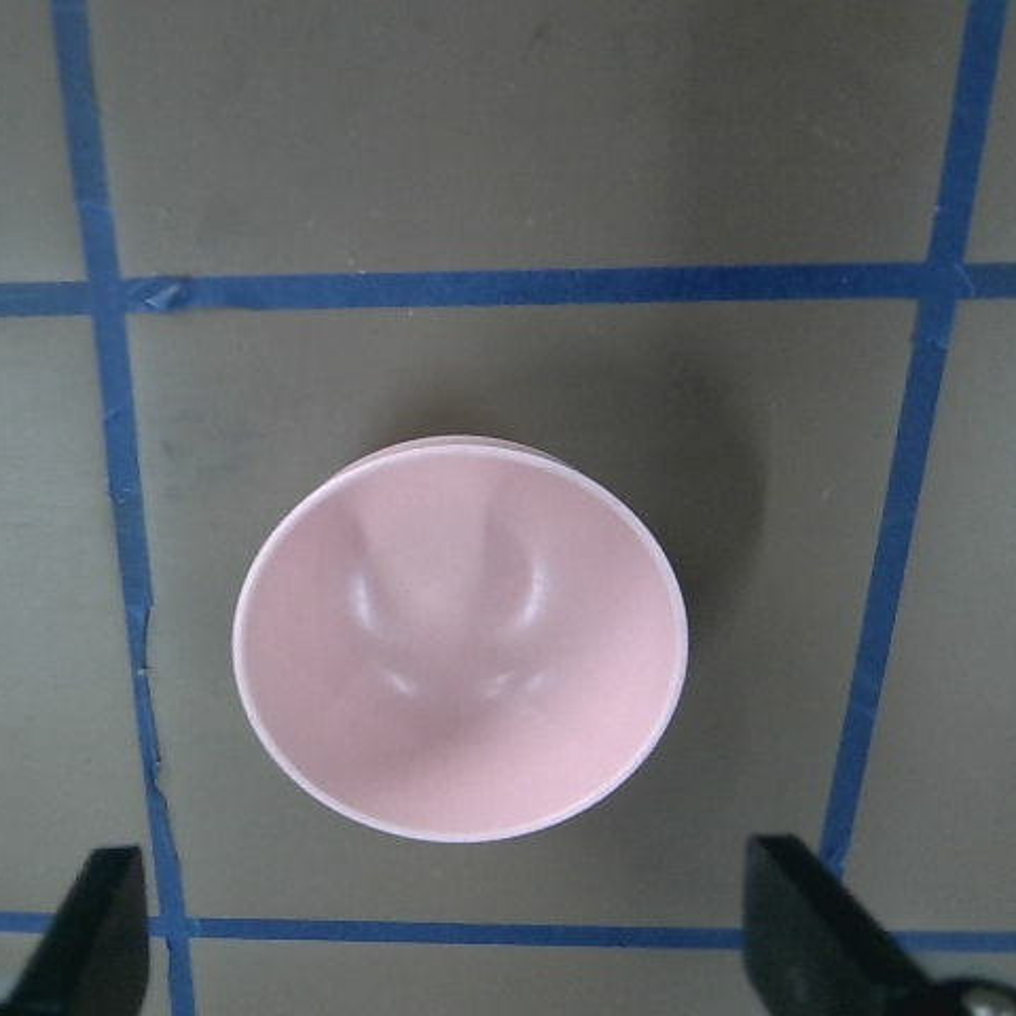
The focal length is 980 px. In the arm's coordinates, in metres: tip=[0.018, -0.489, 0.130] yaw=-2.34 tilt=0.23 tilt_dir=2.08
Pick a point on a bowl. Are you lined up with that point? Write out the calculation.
Bowl: pixel (462, 642)
Spot straight below the gripper: (439, 555)
Error right in the picture ≈ 0.007 m
Error up in the picture ≈ -0.031 m
Picture right, in the arm's axes = (cos(yaw), sin(yaw)) = (cos(-2.34), sin(-2.34)) = (-0.696, -0.718)
Picture up, in the arm's axes = (-sin(yaw), cos(yaw)) = (0.718, -0.696)
Move = error right · picture right + error up · picture up = 0.007 · (-0.696, -0.718) + (-0.031) · (0.718, -0.696) = (-0.027, 0.017) m
Target = tip + move = (0.018, -0.489) + (-0.027, 0.017) = (-0.009, -0.472) m
Length of the move = √((-0.027)² + 0.017²) = 0.032 m
Lined up (within 0.02 m)? 0.032 ≥ 0.02, so no
